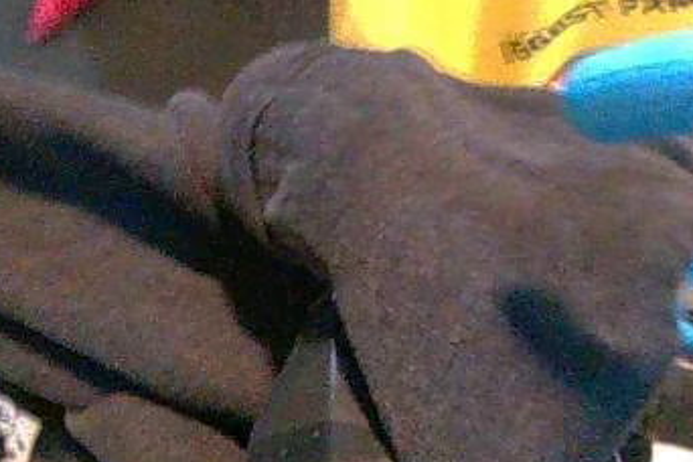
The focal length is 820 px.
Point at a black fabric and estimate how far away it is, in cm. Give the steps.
Position in the image: (505, 258)
Endpoints: (349, 339), (691, 177)
Size in pixels = sqrt((691 - 349)^2 + (339 - 177)^2) = 378 px
Physical size ≈ 3.5 cm
Depth = focal length * physical size / size in pixels = 820 * 3.5 / 378 = 7.6 cm
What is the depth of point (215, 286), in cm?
12.2
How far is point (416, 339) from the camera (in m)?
0.072
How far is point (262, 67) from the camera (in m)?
0.114
